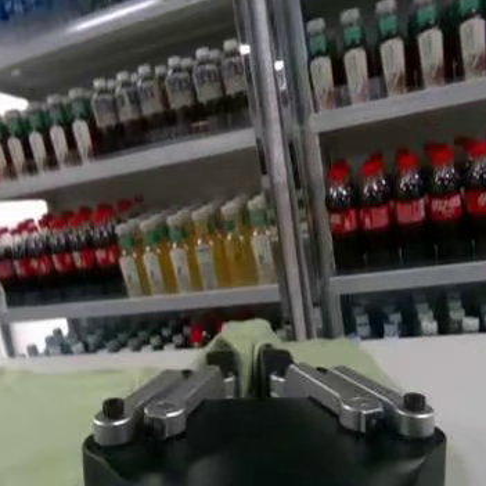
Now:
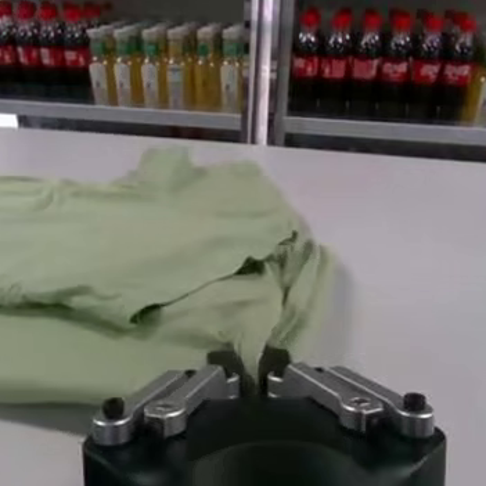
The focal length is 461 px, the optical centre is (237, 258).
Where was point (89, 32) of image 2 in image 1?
[117, 228]
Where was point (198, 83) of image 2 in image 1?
[230, 259]
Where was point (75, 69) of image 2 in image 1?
[106, 267]
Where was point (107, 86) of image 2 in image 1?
[138, 278]
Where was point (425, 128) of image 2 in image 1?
out of view
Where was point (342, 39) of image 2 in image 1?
[377, 185]
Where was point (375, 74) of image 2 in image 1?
[425, 214]
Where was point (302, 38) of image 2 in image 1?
[333, 193]
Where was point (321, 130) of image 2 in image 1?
[377, 286]
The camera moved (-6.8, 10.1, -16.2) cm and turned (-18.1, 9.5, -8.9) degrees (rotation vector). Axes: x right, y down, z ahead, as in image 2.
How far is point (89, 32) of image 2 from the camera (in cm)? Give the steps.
Match in image 1: (117, 228)
Lens distortion: small
With the camera's turn undone = (117, 228) rotated by (18.1, -9.5, 8.9) degrees = (36, 38)
Parallax in x = 36 - 89 = -53 px
Pixels from centre = 36 - 237 = -201 px
Depth = (focal length · move right - pixels from centre · move ahead) / parallax = (461 · (-6.8) - (-201) · (-16.2)) / (-53) = (-3134.8 - 3256.2) / (-53) = -6391 / (-53) = 120.6 cm
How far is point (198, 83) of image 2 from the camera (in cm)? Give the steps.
Match in image 1: (230, 259)
Lens distortion: small
With the camera's turn undone = (230, 259) rotated by (18.1, -9.5, 8.9) degrees = (162, 100)
Parallax in x = 162 - 198 = -36 px
Pixels from centre = 162 - 237 = -75 px
Depth = (focal length · move right - pixels from centre · move ahead) / parallax = (461 · (-6.8) - (-75) · (-16.2)) / (-36) = (-3134.8 - 1215) / (-36) = -4349.8 / (-36) = 120.8 cm
